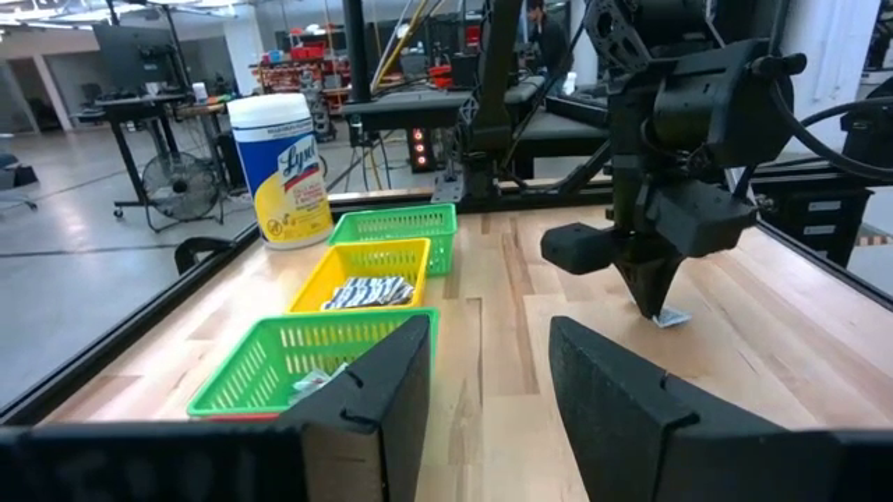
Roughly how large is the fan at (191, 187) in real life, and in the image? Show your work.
Real size ≈ 58.5 cm
Opposite edges: (144, 187), (221, 187)
Apparent size = 221 − 144 = 77 px
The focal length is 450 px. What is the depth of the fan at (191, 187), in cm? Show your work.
Distance from the camera = focal length × real size / apparent size = 450 × 58.5 / 77 = 341.9 cm
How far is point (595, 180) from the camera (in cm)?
82.4
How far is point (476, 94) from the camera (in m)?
0.67
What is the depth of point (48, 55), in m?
4.59
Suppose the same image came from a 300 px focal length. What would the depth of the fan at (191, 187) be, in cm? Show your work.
Distance from the camera = focal length × real size / apparent size = 300 × 58.5 / 77 = 227.9 cm
